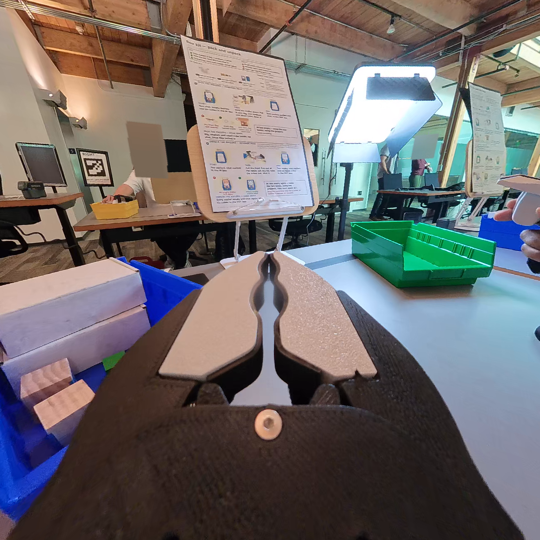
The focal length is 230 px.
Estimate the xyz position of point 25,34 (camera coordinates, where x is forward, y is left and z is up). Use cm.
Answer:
(321.7, 346.9, 334.9)

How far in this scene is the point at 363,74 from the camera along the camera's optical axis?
58.3cm

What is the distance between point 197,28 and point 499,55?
5.682 meters

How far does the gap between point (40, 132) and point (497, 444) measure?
4978mm

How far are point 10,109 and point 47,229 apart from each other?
1.559 metres

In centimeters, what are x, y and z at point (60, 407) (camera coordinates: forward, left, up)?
(21.3, 19.7, -12.9)

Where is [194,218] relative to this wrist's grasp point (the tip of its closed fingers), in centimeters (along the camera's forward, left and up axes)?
(147.2, 53.8, 36.1)

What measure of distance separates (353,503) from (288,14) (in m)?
5.371

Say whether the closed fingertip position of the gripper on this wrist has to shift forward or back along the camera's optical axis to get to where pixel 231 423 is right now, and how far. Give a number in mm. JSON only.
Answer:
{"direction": "back", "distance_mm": 94}

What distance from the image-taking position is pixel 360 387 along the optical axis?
61mm

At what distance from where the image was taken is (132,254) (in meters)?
3.145

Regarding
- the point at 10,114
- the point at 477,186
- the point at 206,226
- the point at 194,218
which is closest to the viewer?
the point at 477,186

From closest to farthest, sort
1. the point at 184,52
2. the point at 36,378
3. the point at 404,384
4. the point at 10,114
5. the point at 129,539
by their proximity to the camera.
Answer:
the point at 129,539
the point at 404,384
the point at 36,378
the point at 184,52
the point at 10,114

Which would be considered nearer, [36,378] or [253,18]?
[36,378]

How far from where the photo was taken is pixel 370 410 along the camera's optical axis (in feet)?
0.184

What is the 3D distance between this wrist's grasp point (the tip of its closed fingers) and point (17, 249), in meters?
2.634

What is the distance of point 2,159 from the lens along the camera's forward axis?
3.054m

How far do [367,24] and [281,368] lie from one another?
242.25 inches

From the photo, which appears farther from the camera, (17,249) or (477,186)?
(17,249)

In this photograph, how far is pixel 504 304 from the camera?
1.473ft

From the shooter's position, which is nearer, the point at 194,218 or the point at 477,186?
the point at 477,186

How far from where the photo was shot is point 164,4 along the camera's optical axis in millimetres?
2990

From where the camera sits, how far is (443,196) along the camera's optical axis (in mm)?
3105

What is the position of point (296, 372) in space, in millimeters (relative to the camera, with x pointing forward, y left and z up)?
(69, -8, -31)

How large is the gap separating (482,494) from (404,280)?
0.522 m

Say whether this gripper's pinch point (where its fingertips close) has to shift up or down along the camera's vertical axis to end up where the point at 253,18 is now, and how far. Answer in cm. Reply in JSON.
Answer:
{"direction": "up", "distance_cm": 380.5}

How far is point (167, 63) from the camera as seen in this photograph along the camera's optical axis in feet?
13.423
